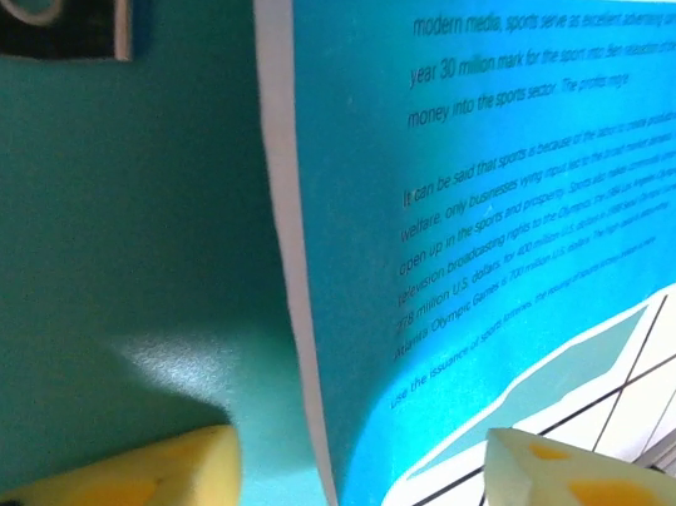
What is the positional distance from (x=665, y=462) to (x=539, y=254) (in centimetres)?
39.0

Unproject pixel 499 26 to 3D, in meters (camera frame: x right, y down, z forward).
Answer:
(0.030, -0.041, 0.091)

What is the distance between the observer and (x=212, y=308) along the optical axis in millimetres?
83

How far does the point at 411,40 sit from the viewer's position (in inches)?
3.15

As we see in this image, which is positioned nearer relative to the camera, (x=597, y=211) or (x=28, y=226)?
(x=28, y=226)

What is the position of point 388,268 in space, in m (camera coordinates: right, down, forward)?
(0.010, 0.003, 0.096)

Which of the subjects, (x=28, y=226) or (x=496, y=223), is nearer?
(x=28, y=226)

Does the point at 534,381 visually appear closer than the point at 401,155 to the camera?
No

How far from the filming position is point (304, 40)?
0.228 ft

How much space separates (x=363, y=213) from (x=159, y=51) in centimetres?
4.0

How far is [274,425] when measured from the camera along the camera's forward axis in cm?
10.4

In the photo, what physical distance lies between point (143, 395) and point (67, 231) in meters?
0.032

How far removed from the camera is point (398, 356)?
0.107 metres

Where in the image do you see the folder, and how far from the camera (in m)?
(105, 218), 0.068 m

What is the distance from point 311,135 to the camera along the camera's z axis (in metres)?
0.076

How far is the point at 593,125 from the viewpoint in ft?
0.404

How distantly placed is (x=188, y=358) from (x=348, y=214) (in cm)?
3.7

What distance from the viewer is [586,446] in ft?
0.817
